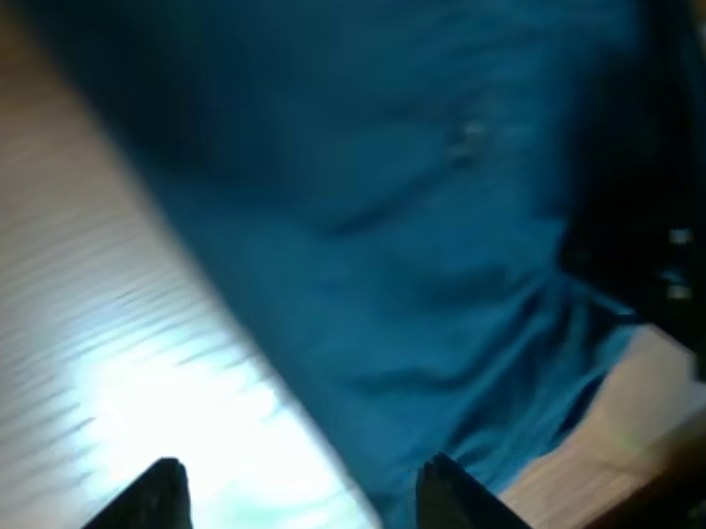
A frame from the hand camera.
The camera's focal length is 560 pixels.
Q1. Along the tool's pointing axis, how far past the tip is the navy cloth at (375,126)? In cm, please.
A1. 16.0 centimeters more.

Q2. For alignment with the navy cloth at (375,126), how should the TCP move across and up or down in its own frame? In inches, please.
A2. Shift 1.1 inches to the right and 1.2 inches up.

